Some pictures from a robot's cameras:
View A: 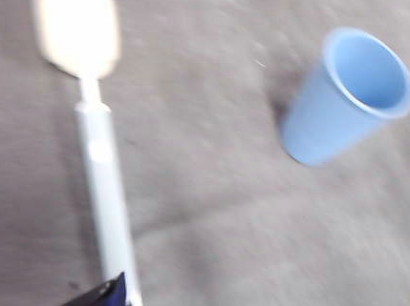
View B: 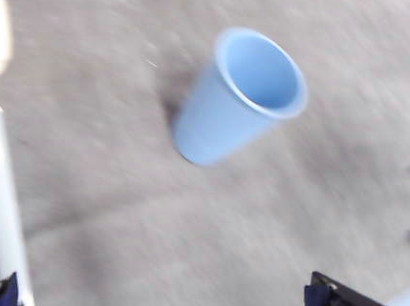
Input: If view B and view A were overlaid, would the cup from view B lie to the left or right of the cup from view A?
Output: Left.
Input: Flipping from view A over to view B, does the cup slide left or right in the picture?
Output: Left.
